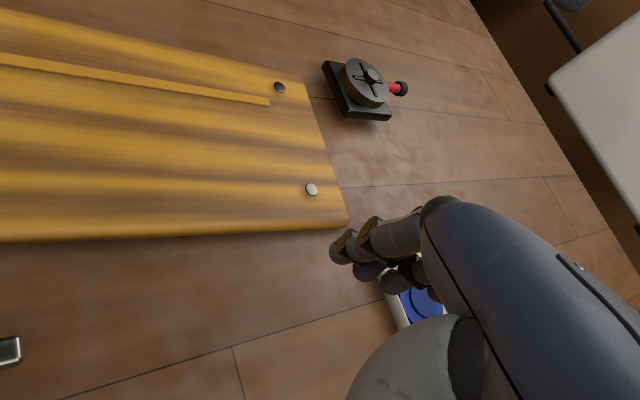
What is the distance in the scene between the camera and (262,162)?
0.438 meters

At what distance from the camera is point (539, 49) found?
189.5 cm

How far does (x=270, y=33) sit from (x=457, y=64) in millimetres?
489

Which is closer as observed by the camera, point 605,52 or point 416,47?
point 416,47

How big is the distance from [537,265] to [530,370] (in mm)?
28

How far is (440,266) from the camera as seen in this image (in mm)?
113

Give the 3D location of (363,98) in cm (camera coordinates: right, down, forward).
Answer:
(5.8, -13.4, 55.5)

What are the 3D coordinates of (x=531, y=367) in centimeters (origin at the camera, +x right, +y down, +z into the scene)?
(3.8, 3.0, 7.5)

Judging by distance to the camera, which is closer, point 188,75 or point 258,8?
point 188,75

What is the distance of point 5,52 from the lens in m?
0.341

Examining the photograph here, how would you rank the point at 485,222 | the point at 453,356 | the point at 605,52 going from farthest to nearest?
the point at 605,52
the point at 485,222
the point at 453,356

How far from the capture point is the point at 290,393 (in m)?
0.357

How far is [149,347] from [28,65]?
24.7 cm

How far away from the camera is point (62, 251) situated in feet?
1.023

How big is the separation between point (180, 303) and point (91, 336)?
67 mm

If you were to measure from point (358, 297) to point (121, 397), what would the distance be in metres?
0.240

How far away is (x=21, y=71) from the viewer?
34.1 cm

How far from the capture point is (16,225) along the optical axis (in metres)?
0.287

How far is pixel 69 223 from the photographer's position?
0.306 metres

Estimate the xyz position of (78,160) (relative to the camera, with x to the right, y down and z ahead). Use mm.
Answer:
(-191, -31, 332)

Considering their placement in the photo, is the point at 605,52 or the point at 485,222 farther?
the point at 605,52

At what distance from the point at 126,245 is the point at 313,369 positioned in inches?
7.64

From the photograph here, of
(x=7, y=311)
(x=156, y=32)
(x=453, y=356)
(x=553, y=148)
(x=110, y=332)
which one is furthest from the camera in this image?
(x=553, y=148)
